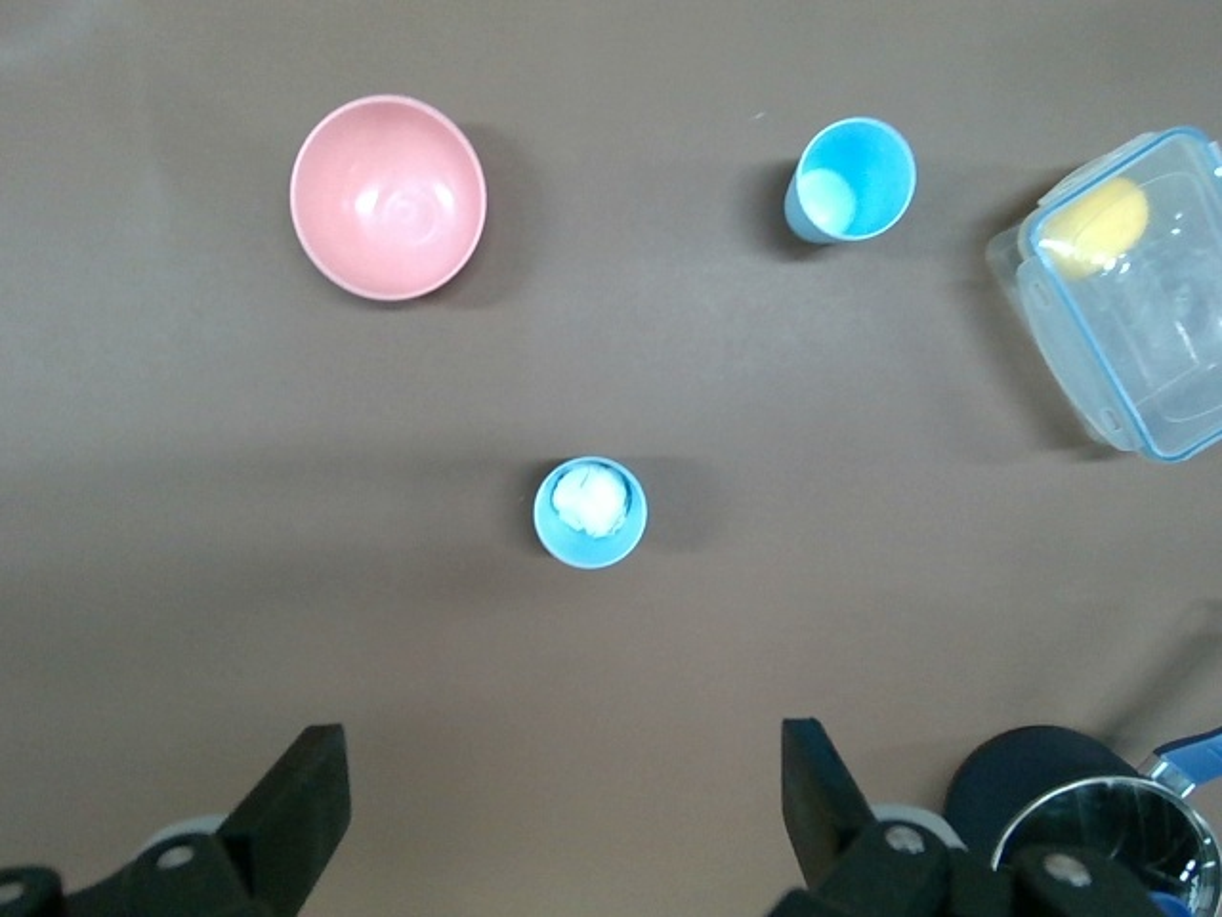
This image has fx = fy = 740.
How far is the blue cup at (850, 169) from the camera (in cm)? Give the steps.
Actual span ~ 8.3 cm
Edges: (850, 119), (850, 239)
Span in the image = 239 - 119 = 120 px
Distance from the camera = focal length * actual span / span in the image = 740 * 8.3 / 120 = 51.2 cm
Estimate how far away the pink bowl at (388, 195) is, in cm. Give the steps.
Actual span ~ 13.6 cm
Edges: (388, 96), (388, 298)
Span in the image = 298 - 96 = 202 px
Distance from the camera = focal length * actual span / span in the image = 740 * 13.6 / 202 = 49.8 cm
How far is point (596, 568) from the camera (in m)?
0.592
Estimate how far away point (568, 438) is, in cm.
57.8
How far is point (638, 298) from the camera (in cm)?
56.4
